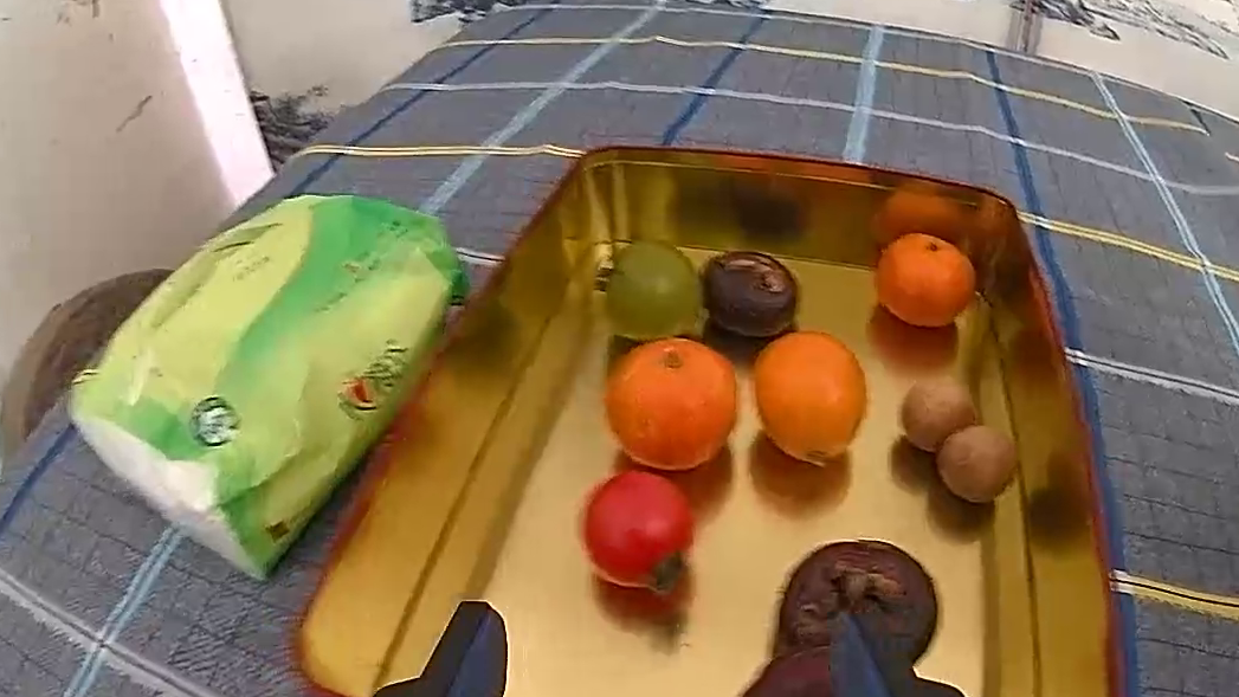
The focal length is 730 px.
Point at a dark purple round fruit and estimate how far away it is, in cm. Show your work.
Position in the image: (750, 291)
Edge pixels: (703, 294), (797, 294)
Span in pixels = 797 - 703 = 94 px
Real span ≈ 3.4 cm
Distance = focal length × real span / span in pixels = 730 × 3.4 / 94 = 26.4 cm
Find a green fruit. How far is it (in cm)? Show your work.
Position in the image: (652, 297)
Edge pixels: (605, 292), (701, 292)
Span in pixels = 701 - 605 = 96 px
Real span ≈ 3.4 cm
Distance = focal length × real span / span in pixels = 730 × 3.4 / 96 = 25.9 cm
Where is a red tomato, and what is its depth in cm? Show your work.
Position in the image: (639, 527)
Edge pixels: (626, 584), (649, 473)
Span in pixels = √((649 - 626)² + (584 - 473)²) = 113 px
Real span ≈ 3.0 cm
Distance = focal length × real span / span in pixels = 730 × 3.0 / 113 = 19.4 cm
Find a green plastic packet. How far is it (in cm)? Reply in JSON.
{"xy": [245, 388], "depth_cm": 19.7}
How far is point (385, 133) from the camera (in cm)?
43.0
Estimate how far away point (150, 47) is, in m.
0.689
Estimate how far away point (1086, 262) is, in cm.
31.5
